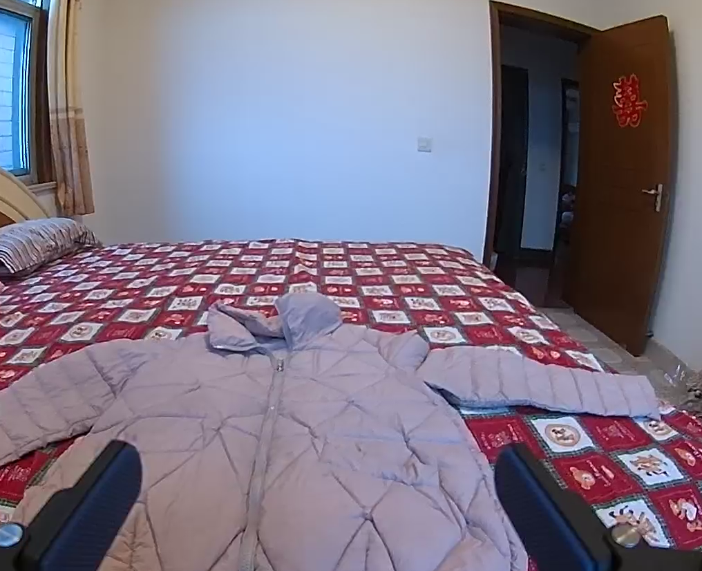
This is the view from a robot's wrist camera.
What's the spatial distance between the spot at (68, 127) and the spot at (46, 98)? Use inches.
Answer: 8.8 in
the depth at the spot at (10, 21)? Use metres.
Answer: 1.302 m
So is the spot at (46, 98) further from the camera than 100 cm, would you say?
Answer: yes
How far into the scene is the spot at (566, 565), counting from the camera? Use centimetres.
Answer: 7.2 cm
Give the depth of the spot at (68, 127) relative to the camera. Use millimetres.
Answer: 1771 mm
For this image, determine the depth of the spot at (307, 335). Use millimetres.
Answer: 727 mm
